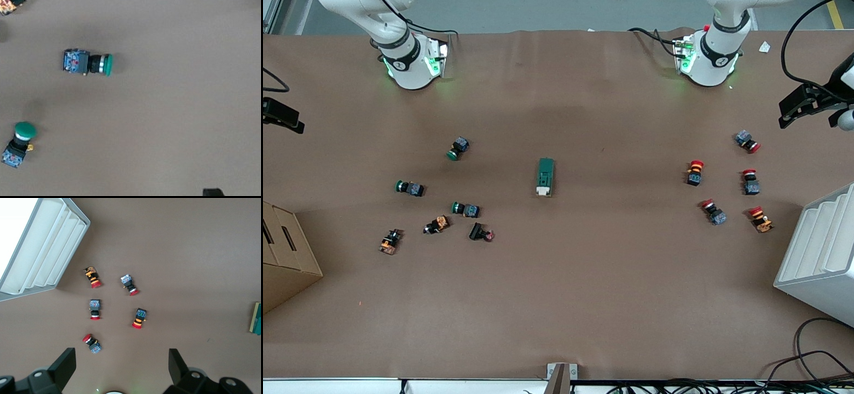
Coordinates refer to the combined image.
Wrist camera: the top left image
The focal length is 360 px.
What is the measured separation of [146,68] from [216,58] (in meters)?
0.120

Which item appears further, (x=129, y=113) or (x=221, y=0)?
(x=129, y=113)

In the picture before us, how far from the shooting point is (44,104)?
629 millimetres

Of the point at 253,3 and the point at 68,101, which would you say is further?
the point at 68,101

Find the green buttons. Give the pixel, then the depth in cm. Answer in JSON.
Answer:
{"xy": [25, 131], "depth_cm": 61.6}

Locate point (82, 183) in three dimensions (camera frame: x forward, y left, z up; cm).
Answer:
(68.7, 9.0, -15.9)

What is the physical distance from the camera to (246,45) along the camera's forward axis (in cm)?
60.0

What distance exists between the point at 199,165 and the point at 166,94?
0.154 m

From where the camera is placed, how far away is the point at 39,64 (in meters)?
0.603

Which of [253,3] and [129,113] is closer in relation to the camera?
[253,3]

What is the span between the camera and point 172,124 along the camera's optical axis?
2.126 ft

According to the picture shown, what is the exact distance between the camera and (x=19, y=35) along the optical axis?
58.4 cm

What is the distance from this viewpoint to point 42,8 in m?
0.570

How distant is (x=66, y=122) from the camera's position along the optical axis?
2.107 feet

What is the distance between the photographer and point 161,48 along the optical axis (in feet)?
1.964

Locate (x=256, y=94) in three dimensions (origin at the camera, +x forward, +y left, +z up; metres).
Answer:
(0.632, -0.218, 0.007)

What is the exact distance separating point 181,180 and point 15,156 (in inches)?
11.94

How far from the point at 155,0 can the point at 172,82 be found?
0.468 ft
